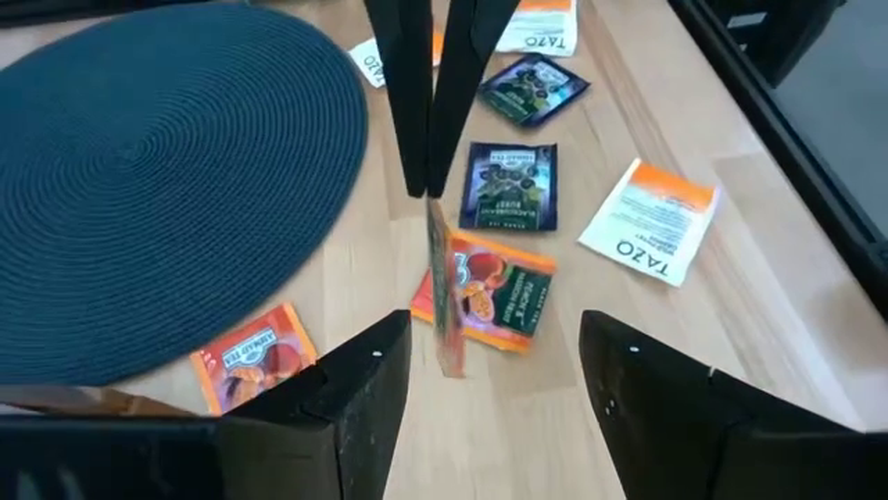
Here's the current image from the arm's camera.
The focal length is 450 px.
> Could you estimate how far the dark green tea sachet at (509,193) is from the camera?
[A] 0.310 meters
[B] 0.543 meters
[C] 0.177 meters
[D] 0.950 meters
A
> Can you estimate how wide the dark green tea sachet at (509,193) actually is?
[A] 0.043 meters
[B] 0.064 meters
B
